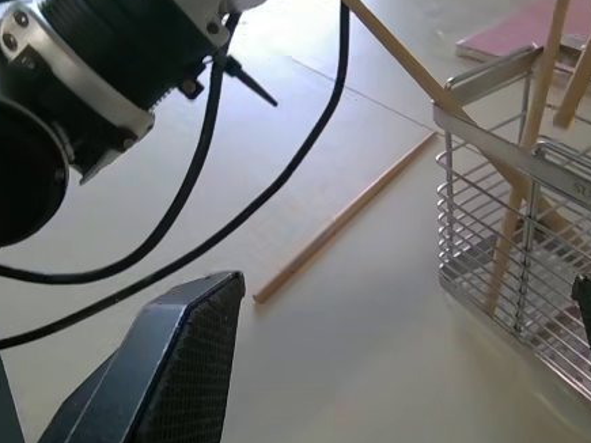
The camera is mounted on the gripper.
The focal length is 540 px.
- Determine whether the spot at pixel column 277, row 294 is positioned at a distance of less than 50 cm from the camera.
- Yes.
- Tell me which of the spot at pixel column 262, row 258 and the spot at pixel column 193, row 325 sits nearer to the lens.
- The spot at pixel column 193, row 325.
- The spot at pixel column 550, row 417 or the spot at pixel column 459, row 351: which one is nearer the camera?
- The spot at pixel column 550, row 417.
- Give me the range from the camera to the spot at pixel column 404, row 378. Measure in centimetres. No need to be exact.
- 30 cm.
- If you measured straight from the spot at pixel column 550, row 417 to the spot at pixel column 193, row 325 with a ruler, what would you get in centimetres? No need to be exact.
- 26 cm.
